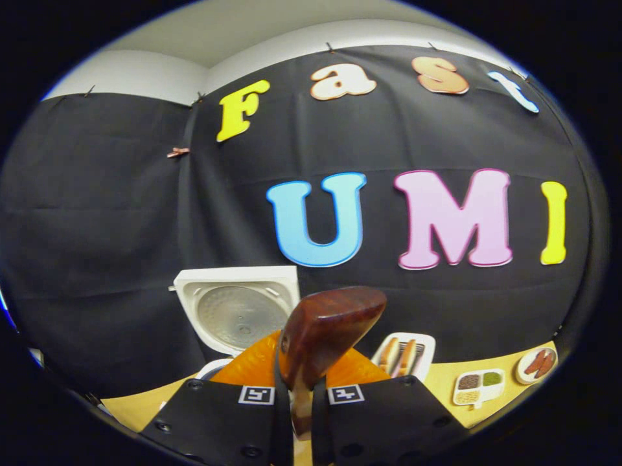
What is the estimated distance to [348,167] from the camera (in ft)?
1.910

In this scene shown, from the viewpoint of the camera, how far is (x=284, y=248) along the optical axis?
0.661 m

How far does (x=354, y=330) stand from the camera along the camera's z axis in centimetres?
6.1

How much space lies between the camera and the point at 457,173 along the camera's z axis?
1.492 feet

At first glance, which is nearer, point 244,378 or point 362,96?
point 244,378

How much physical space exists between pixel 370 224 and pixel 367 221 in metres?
0.014

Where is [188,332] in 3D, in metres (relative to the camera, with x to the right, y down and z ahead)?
(-0.601, 0.558, 0.784)

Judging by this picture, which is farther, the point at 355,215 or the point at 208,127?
the point at 208,127

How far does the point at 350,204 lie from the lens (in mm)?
585

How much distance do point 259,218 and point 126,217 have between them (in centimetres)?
65.0

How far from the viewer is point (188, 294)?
309 mm

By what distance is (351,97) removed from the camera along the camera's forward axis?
1.827 feet

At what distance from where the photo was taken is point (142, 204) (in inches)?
27.38

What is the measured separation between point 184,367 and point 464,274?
52.19 inches

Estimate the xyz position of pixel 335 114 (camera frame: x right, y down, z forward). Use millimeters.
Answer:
(86, -444, 582)

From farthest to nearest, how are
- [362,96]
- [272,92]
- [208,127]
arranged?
[208,127], [272,92], [362,96]

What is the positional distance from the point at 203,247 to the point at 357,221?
0.587 metres

